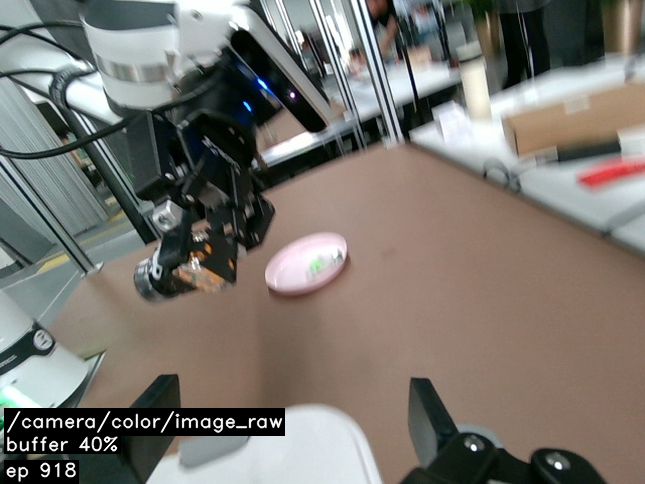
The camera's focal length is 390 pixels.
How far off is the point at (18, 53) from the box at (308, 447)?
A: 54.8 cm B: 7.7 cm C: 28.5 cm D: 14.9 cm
A
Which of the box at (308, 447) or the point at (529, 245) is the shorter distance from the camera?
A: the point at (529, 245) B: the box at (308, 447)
B
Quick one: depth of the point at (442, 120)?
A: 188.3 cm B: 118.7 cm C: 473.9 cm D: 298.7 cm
B
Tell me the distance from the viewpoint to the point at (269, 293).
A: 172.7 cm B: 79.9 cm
B
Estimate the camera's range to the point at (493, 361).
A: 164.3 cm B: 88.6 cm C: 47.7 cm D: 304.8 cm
C
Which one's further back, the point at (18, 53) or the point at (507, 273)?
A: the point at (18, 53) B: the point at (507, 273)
B
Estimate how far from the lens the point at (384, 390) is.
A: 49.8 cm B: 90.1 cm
A
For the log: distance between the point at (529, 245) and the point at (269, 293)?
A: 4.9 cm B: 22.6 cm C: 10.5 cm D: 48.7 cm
D
